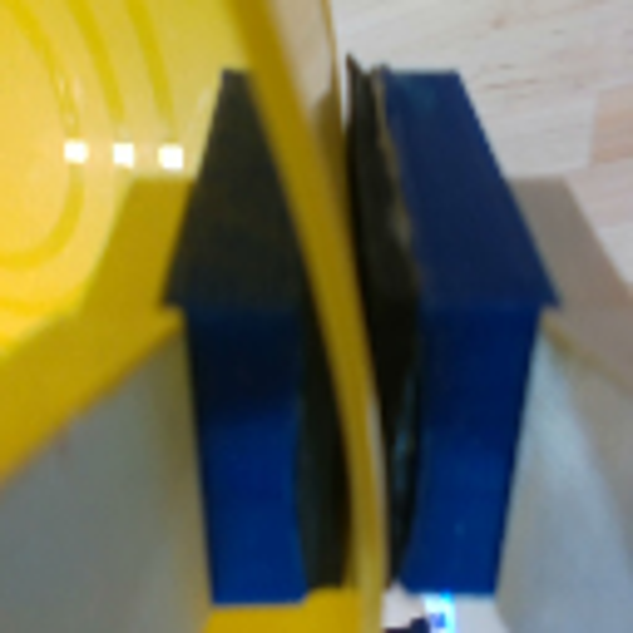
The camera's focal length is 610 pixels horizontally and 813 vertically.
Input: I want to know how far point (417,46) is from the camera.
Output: 0.304 metres.
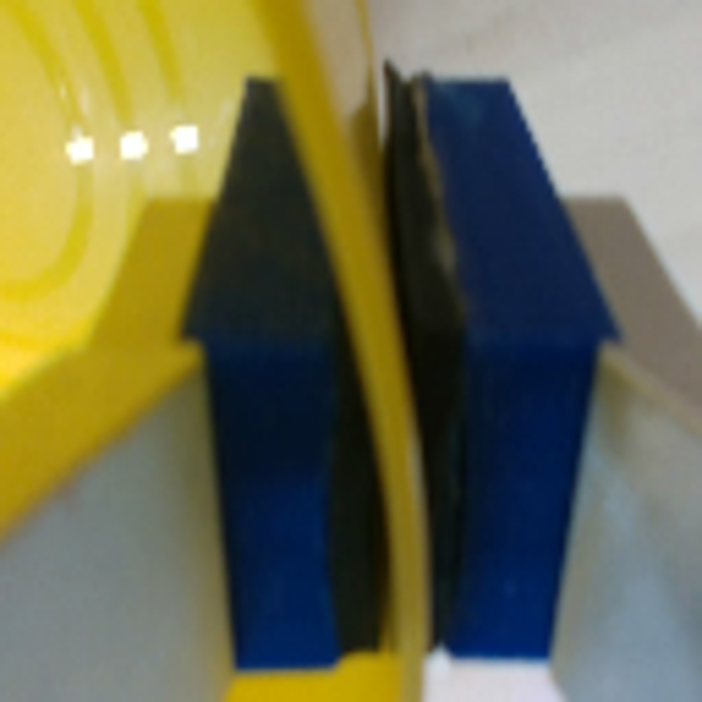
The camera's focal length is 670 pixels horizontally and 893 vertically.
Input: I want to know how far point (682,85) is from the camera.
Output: 0.121 metres.
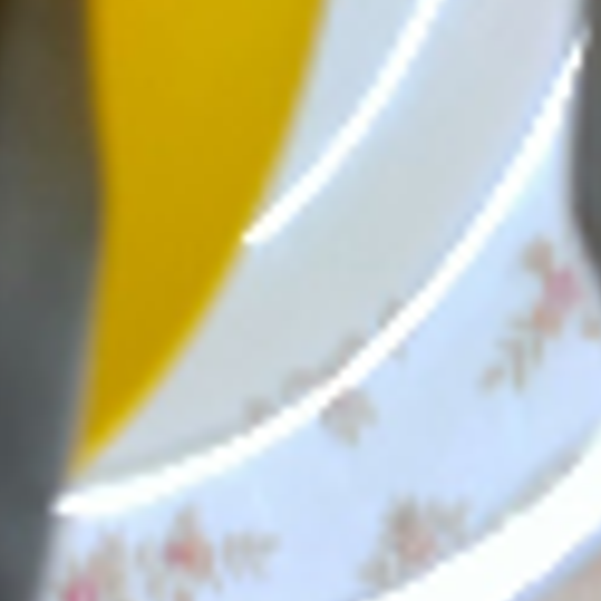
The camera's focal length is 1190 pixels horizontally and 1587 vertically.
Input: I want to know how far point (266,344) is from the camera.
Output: 0.192 metres.
